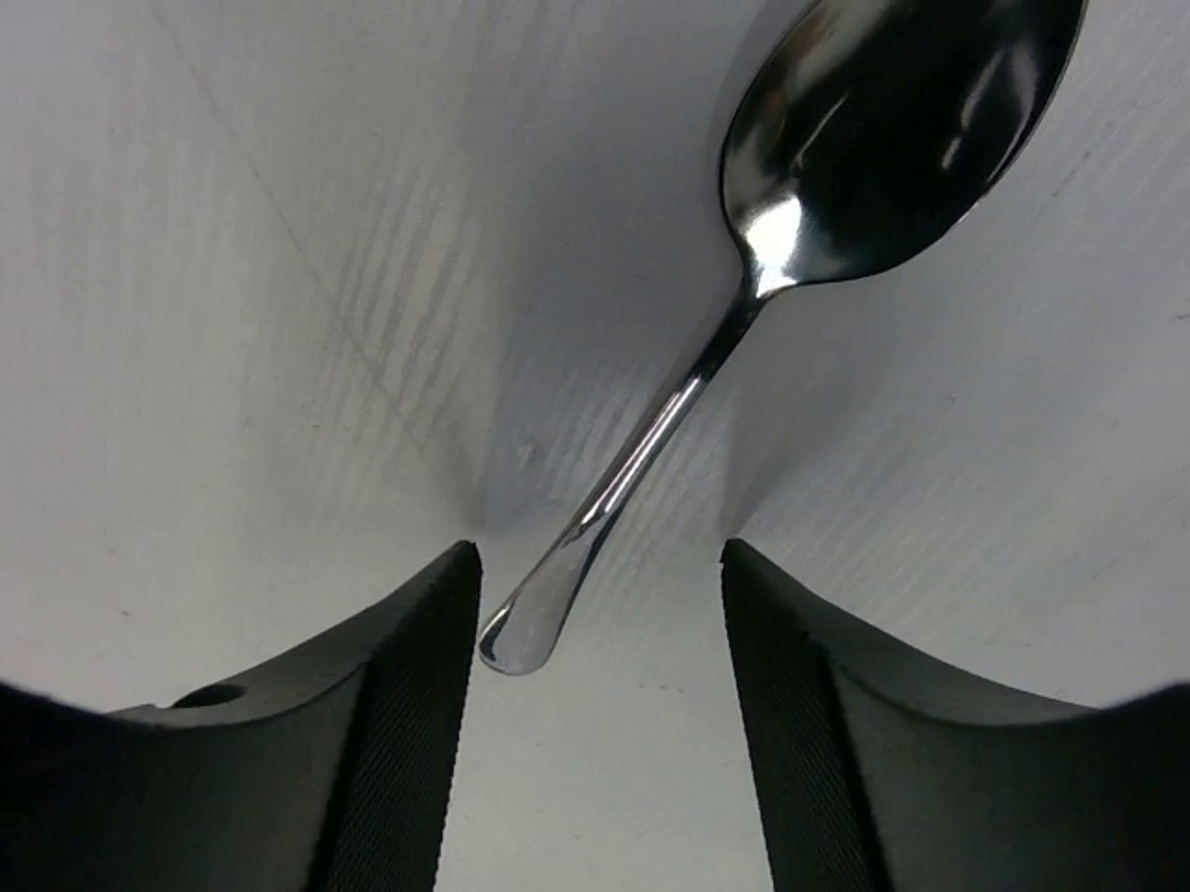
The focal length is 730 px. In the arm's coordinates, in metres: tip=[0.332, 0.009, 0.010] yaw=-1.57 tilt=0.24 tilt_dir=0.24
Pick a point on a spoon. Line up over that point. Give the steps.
Spoon: at (713, 359)
Going straight down, the gripper lands at: (604, 529)
Error right in the image ≈ 0.019 m
Error up in the image ≈ 0.042 m
Image right, in the arm's axes = (cos(yaw), sin(yaw)) = (cos(-1.57), sin(-1.57)) = (0.001, -1.000)
Image up, in the arm's axes = (-sin(yaw), cos(yaw)) = (1.000, 0.001)
Move = error right × image right + error up × image up = 0.019 × (0.001, -1.000) + 0.042 × (1.000, 0.001) = (0.042, -0.019) m
New position = tip + move = (0.332, 0.009) + (0.042, -0.019) = (0.374, -0.010) m
Distance to move = √(0.042² + (-0.019)²) = 0.046 m
Lined up to begin with (within 0.02 m)? 0.046 ≥ 0.02, so no
